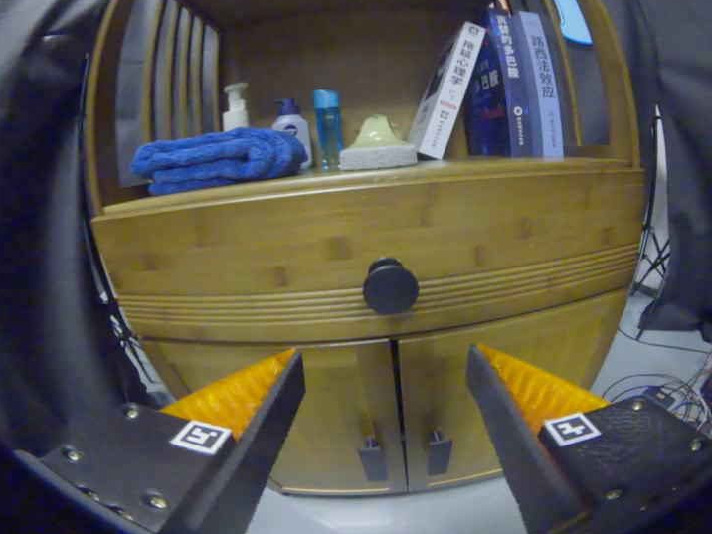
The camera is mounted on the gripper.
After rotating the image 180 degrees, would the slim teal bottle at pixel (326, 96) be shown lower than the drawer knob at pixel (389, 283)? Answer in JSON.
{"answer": "yes"}
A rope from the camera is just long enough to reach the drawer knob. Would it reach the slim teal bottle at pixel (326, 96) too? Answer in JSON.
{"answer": "no"}
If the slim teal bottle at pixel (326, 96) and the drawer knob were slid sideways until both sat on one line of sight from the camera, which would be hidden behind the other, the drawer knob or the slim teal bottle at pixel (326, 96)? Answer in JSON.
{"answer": "the slim teal bottle"}
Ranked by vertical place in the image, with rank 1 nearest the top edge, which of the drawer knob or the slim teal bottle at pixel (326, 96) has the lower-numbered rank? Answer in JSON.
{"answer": "the slim teal bottle"}
